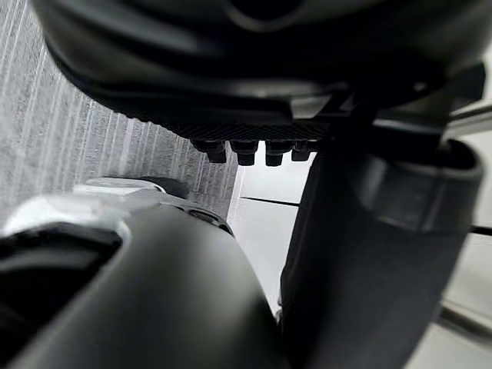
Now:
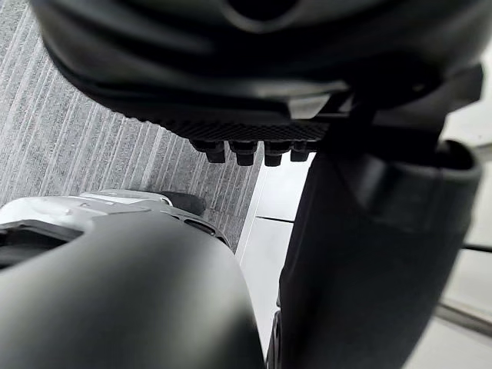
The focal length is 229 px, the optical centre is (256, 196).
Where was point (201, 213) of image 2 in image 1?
[185, 196]
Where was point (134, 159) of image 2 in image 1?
[108, 145]
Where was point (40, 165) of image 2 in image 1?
[9, 158]
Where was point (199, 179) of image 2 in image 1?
[179, 162]
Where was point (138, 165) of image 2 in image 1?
[113, 151]
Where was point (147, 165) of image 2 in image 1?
[122, 151]
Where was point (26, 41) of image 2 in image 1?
out of view
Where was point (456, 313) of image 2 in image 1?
hidden
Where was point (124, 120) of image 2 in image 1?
[93, 103]
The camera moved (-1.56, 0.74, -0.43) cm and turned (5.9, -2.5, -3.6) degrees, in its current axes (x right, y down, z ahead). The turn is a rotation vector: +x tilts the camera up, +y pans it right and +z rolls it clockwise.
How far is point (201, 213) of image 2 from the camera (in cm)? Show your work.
In image 1: (185, 196)
Lens distortion: small
Corrected for the turn = (185, 196) rotated by (-5.9, 2.5, 3.6) degrees = (195, 215)
Disparity in x = 195 − 201 = -6 px, too small to triangulate
Depth ≈ 62.5 cm
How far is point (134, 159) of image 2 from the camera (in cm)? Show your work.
In image 1: (108, 145)
Lens distortion: small
Corrected for the turn = (108, 145) rotated by (-5.9, 2.5, 3.6) degrees = (127, 162)
Disparity in x = 127 − 134 = -7 px, too small to triangulate
Depth ≈ 58.6 cm
